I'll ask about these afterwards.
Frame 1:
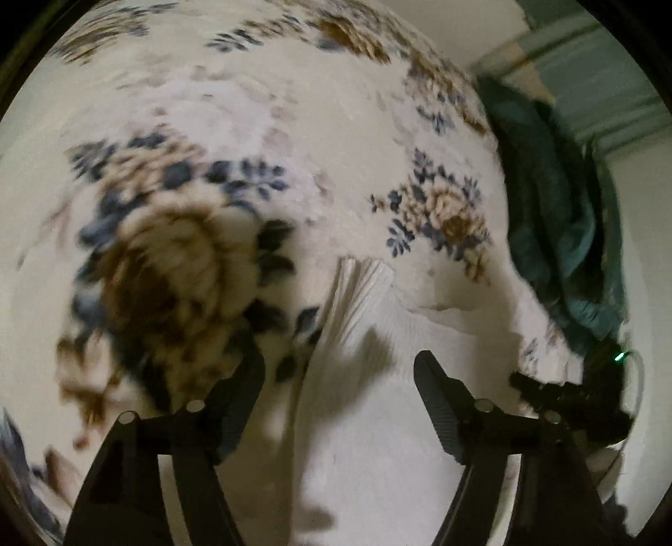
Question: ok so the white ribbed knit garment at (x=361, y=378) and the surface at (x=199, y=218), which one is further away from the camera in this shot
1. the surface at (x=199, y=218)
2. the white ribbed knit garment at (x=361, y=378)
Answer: 2

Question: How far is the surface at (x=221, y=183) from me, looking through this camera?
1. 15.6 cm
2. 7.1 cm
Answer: 1

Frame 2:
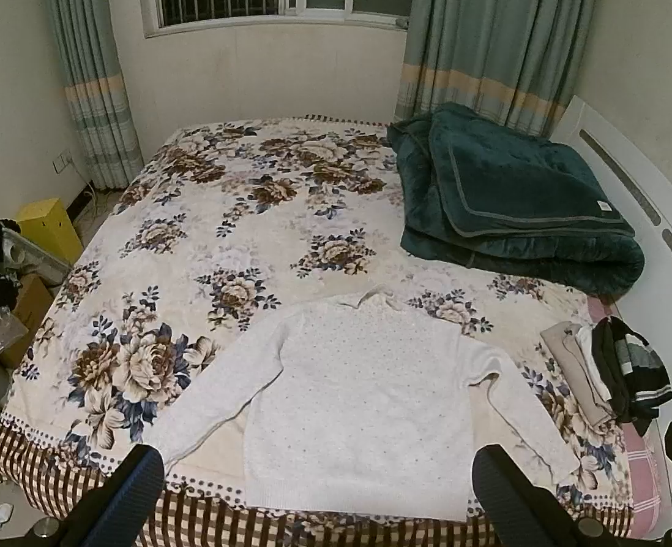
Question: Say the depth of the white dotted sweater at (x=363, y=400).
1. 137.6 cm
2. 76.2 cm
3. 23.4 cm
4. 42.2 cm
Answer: 2

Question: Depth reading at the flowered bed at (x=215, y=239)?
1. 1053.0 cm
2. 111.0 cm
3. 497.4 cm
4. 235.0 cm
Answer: 2

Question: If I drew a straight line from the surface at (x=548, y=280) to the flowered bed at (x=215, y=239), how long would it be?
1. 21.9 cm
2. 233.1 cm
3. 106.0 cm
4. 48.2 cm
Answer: 3

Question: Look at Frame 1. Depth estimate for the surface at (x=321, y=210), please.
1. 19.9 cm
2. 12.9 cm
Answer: 1

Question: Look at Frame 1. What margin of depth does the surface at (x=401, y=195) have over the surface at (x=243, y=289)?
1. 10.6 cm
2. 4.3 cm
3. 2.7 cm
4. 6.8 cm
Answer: 1

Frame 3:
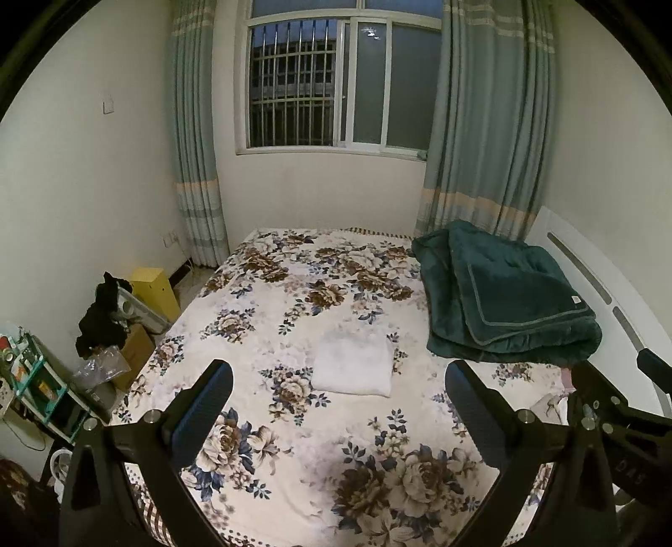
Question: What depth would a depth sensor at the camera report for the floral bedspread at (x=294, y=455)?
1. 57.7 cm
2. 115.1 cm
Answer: 1

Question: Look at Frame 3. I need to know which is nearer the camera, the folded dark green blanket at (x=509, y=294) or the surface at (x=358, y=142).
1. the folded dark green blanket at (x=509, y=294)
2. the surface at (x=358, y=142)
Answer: 1

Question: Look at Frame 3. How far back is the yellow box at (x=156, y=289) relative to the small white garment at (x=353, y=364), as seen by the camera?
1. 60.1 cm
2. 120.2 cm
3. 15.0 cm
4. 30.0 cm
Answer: 1

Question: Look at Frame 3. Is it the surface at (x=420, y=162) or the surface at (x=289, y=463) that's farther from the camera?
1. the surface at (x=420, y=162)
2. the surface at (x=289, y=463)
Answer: 1

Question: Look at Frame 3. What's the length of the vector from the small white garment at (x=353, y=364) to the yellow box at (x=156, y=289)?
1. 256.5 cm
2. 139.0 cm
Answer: 2

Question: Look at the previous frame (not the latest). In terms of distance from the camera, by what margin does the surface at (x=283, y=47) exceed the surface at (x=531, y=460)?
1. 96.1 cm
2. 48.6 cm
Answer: 1

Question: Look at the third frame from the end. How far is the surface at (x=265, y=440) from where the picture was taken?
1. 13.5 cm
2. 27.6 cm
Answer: 1

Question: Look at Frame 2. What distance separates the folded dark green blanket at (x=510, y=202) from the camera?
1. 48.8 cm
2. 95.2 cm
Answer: 2

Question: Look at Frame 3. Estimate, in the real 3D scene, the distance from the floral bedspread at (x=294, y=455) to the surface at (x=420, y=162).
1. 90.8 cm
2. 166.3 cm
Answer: 2

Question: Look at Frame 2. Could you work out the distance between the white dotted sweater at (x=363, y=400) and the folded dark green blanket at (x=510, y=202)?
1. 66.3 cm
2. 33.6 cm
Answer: 1

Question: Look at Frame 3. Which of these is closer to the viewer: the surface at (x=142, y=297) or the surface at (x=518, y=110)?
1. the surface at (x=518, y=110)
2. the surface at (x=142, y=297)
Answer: 1

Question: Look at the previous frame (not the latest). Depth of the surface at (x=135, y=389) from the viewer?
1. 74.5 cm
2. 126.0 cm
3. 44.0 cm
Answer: 1

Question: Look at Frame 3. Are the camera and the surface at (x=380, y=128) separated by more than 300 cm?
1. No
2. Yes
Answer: 1

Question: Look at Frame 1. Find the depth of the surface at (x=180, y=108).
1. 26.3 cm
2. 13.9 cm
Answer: 2

